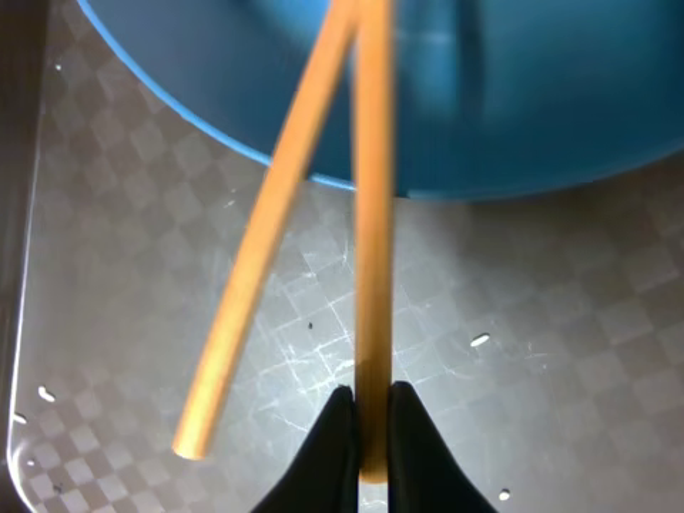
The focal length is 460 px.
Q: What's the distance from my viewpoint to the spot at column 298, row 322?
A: 6.5 inches.
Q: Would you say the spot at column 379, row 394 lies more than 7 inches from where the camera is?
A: No.
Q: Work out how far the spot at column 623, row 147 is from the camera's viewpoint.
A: 3.4 inches.
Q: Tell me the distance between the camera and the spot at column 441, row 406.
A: 6.1 inches.
